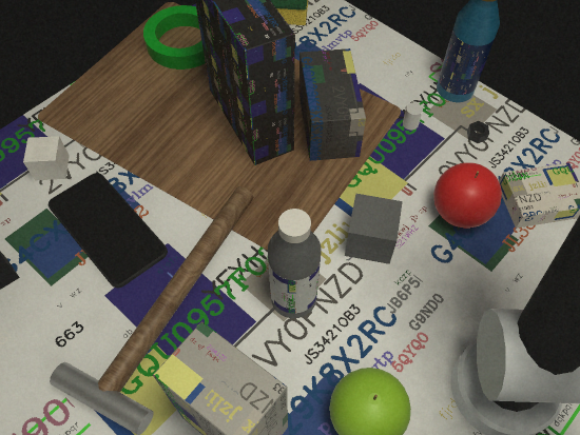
[request] Depth comparison between point (x=46, y=121) and the hammer at (x=149, y=330): which is farther?
[reply] point (x=46, y=121)
[request] So how far away from us is the phone at (x=108, y=230) in this picture? (Unit: mm) Roughly is fine.
[reply] 712
[request] How much farther than the box at (x=247, y=56) is point (x=65, y=217) from the camera? (Unit: mm) Roughly is fine.
[reply] 103
[request] What distance separates point (x=311, y=122) from the camera? (Unit: mm) Roughly is fine.
[reply] 715
[request] What's the camera-distance offset of point (x=530, y=107) beyond point (x=137, y=364)? (Unit: mm) Roughly is fine.
[reply] 1327
[request] the depth at point (x=394, y=389)? (Unit: mm) Roughly is fine.
[reply] 546
[request] What's the length of the vector from the box at (x=247, y=56) to the hammer at (x=149, y=330)? (Unit: mm) Roughly is fine.
[reply] 309
[request] Estimate depth: point (x=382, y=379). (Unit: mm) Roughly is fine.
[reply] 550
